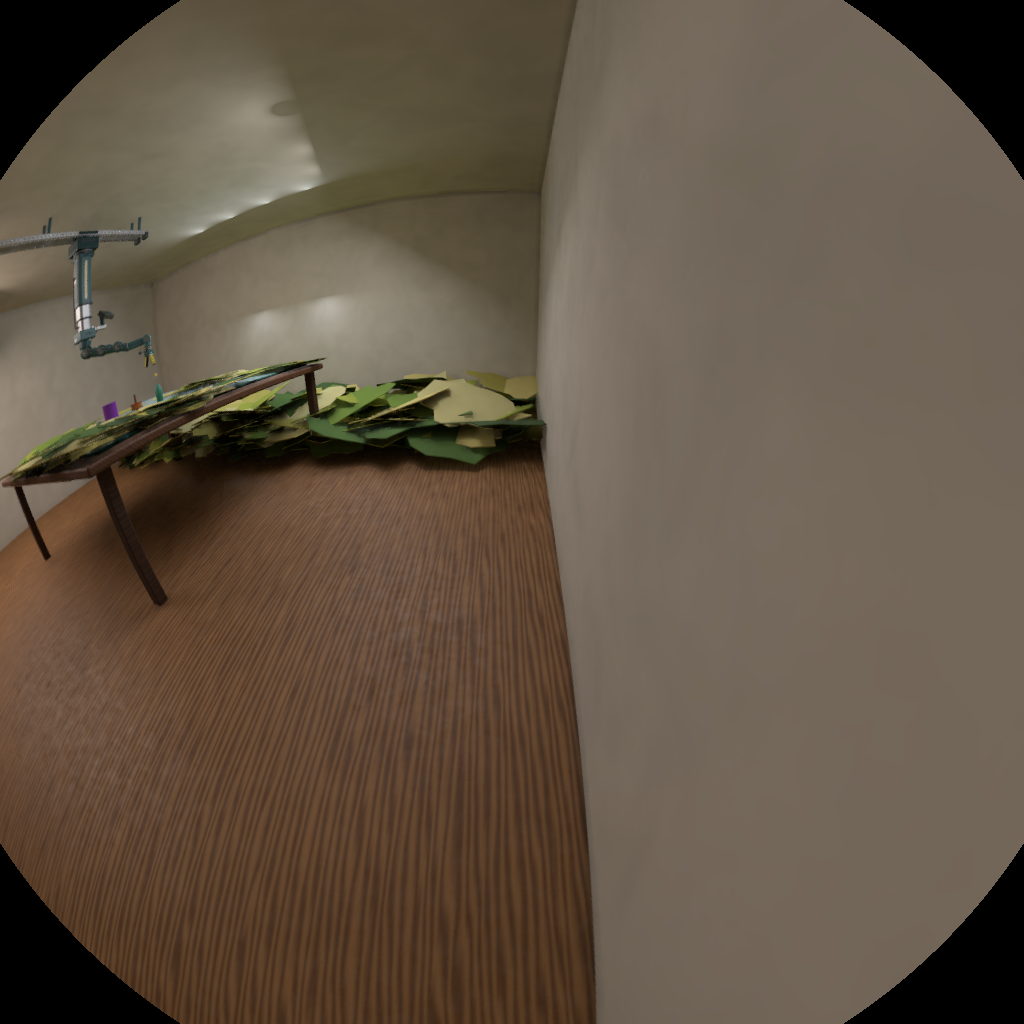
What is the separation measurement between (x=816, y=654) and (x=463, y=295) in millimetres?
4240

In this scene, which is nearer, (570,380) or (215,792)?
(215,792)

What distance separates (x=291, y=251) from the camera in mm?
3129

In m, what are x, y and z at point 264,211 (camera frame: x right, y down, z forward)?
(-2.635, -3.200, 2.330)

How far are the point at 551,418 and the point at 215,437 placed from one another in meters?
2.953

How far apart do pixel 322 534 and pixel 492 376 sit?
2.741 m

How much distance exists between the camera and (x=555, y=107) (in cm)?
128.2

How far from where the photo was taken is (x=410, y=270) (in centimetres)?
337.6

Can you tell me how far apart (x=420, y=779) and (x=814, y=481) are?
1.043m

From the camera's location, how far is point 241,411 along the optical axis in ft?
9.376

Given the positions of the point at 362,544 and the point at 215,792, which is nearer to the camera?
the point at 215,792

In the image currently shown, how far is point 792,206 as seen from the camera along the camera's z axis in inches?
5.79

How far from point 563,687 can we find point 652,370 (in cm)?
96.1

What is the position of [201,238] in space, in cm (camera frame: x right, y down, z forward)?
(-365.6, -322.0, 232.6)

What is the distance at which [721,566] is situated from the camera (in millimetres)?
315

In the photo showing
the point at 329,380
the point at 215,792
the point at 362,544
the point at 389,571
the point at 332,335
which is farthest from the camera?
the point at 329,380

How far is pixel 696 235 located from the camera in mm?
303

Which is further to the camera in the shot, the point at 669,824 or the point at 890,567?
the point at 669,824

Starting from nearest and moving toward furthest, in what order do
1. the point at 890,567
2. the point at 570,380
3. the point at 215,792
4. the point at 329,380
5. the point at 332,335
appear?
the point at 890,567 < the point at 215,792 < the point at 570,380 < the point at 332,335 < the point at 329,380

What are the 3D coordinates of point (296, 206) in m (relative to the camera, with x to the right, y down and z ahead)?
(-2.313, -3.279, 2.482)

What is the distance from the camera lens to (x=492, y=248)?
326.5cm

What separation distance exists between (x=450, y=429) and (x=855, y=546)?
2833 mm

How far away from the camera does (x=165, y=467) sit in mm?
2781
